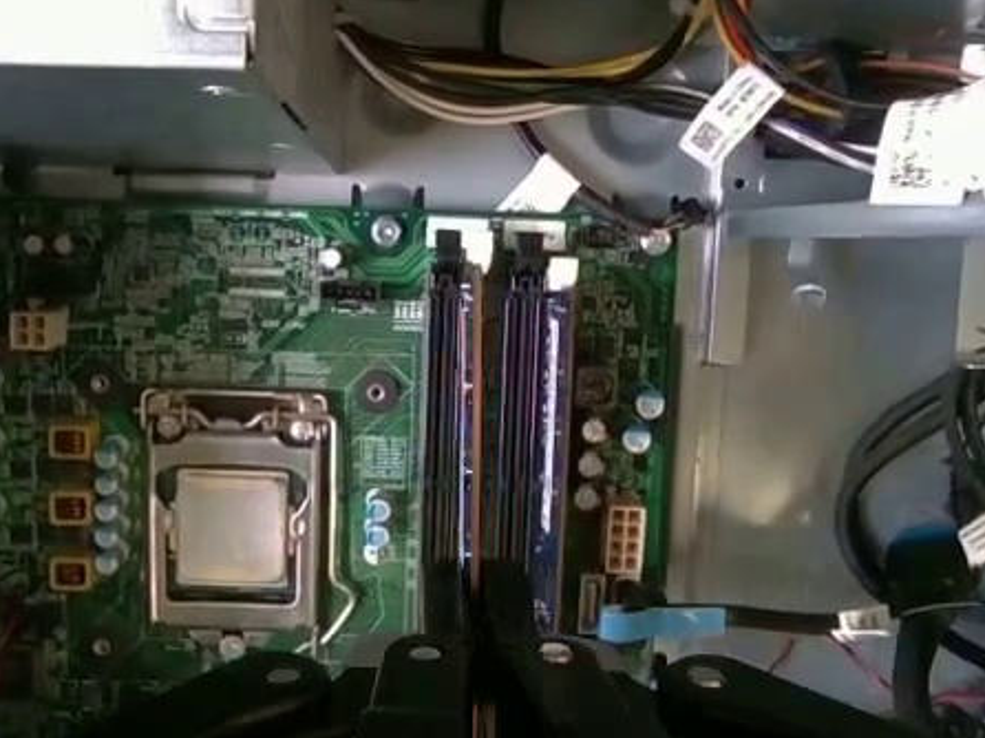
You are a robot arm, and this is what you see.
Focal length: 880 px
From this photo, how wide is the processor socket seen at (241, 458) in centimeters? 4.9 centimetres
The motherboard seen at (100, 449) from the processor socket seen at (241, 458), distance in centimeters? 3.7 centimetres
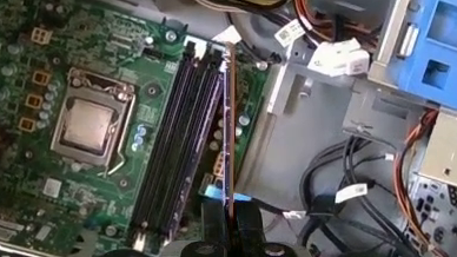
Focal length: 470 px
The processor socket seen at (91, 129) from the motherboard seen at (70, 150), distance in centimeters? 2.3 centimetres
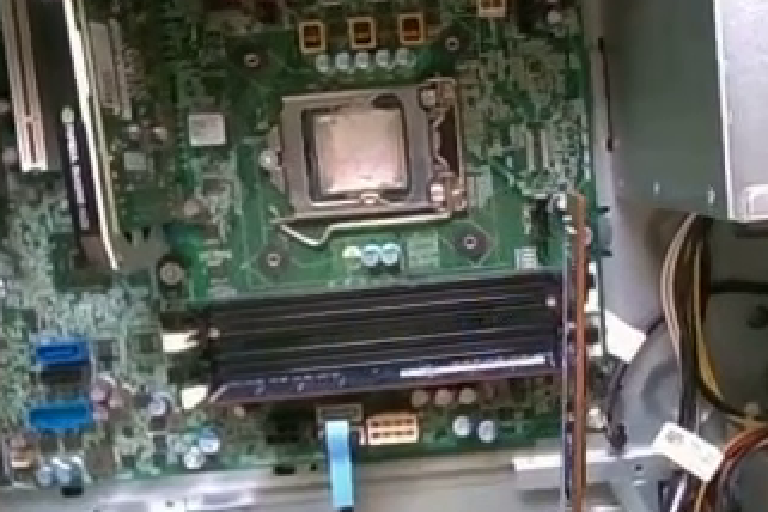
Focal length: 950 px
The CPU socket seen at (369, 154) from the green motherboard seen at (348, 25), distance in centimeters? 4.8 centimetres
